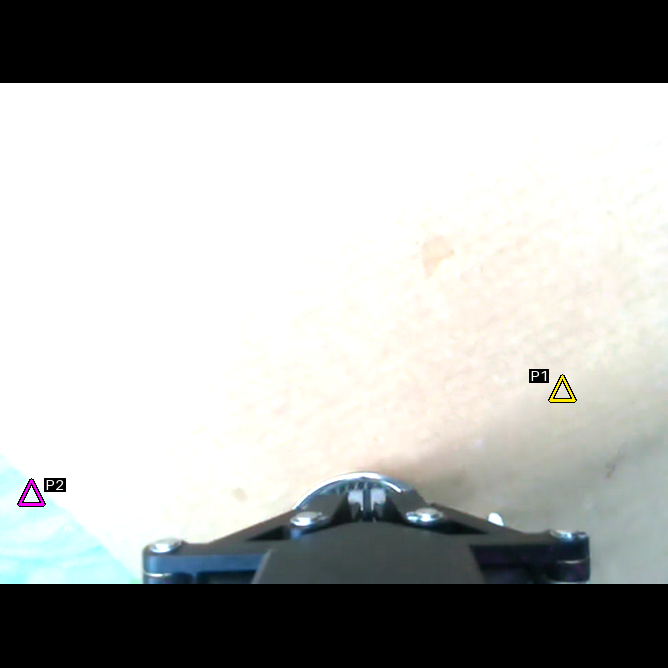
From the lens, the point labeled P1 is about 25.4 cm away.
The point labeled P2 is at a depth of 27.1 cm.
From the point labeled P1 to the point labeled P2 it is 22.4 cm.
